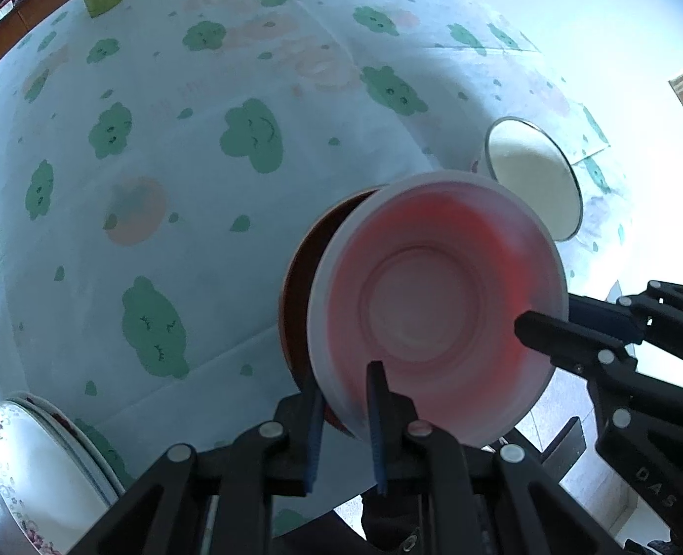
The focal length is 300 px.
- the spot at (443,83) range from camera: 0.241m.
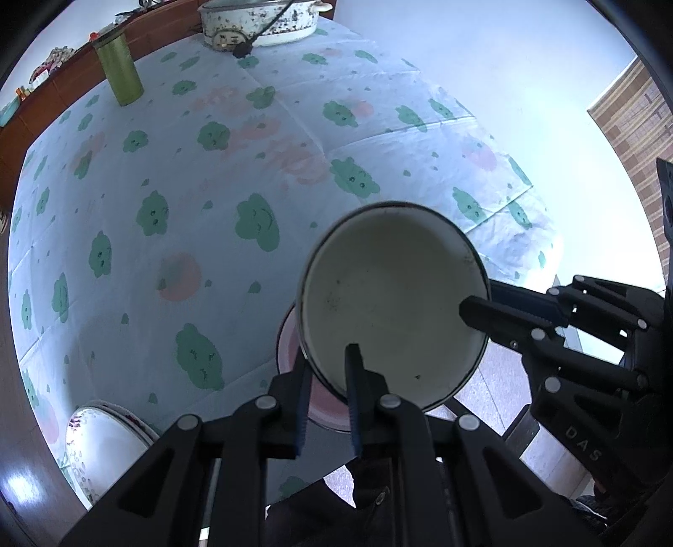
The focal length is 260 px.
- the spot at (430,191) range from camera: 0.306m.
